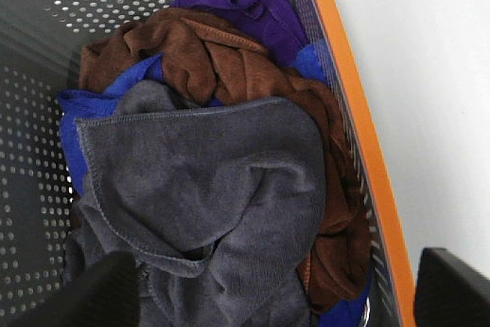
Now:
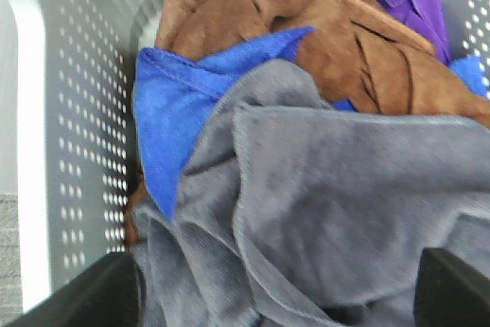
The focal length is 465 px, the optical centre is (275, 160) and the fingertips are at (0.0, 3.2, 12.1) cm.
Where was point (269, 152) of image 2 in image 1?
[112, 147]
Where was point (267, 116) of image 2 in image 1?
[105, 124]
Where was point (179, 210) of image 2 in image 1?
[81, 199]
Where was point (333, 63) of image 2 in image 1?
[191, 74]
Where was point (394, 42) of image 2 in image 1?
[238, 48]
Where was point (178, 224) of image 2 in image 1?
[83, 208]
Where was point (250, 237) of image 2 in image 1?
[124, 209]
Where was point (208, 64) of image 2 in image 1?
[106, 93]
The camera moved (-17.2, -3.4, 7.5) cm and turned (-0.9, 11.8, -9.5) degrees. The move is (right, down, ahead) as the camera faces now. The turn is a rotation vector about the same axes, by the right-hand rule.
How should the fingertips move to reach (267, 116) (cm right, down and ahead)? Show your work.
Match in image 1: (105, 124)
Lens distortion: small
Corrected for the turn = (105, 124) rotated by (0.9, -11.8, 9.5) degrees = (-4, 73)
Disparity in x = -4 - 267 = -271 px
Pixels from centre = -4 - 275 = -279 px
Depth = (focal length * move right - pixels from centre * move ahead) / disparity = (465 * (-17.2) - (-279) * 7.5) / (-271) = (-7998 - (-2092.5)) / (-271) = -5905.5 / (-271) = 21.8 cm
Right of the camera = (x - centre x) * depth / focal length = (267 - 275) * 21.8 / 465 = -0.4 cm
Down from the camera = (y - centre y) * depth / focal length = (116 - 160) * 21.8 / 465 = -2.1 cm
From the fingertips = (right, down, depth) - fingertips = (-0.4, -2.1, 21.8) - (0.0, 3.2, 12.1) = (-0.4, -5.3, 9.7) cm
Would closing now pinch that exact spot? no
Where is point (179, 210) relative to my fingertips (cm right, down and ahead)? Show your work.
Match in image 1: (81, 199)
Lens distortion: small
Corrected for the turn = (81, 199) rotated by (0.9, -11.8, 9.5) degrees = (-47, 151)
Disparity in x = -47 - 179 = -226 px
Pixels from centre = -47 - 275 = -322 px
Depth = (focal length * move right - pixels from centre * move ahead) / disparity = (465 * (-17.2) - (-322) * 7.5) / (-226) = (-7998 - (-2415)) / (-226) = -5583 / (-226) = 24.7 cm
Right of the camera = (x - centre x) * depth / focal length = (179 - 275) * 24.7 / 465 = -5.1 cm
Down from the camera = (y - centre y) * depth / focal length = (210 - 160) * 24.7 / 465 = 2.7 cm
From the fingertips = (right, down, depth) - fingertips = (-5.1, 2.7, 24.7) - (0.0, 3.2, 12.1) = (-5.1, -0.5, 12.6) cm
Would closing now pinch that exact spot? no
